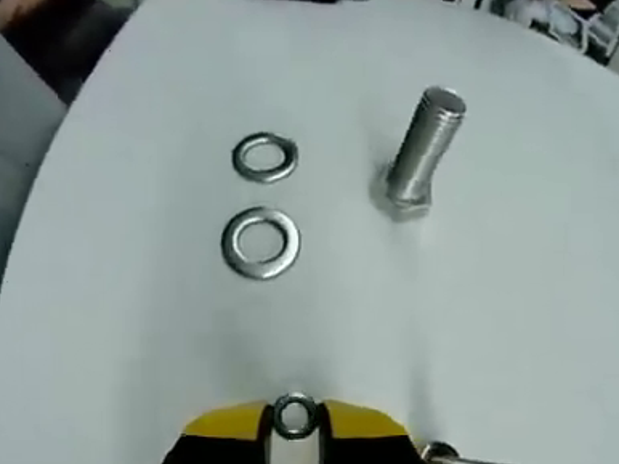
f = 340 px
The camera depth at the washer at (254, 270) is 15 cm.
The width of the washer at (254, 270) is 4 cm.
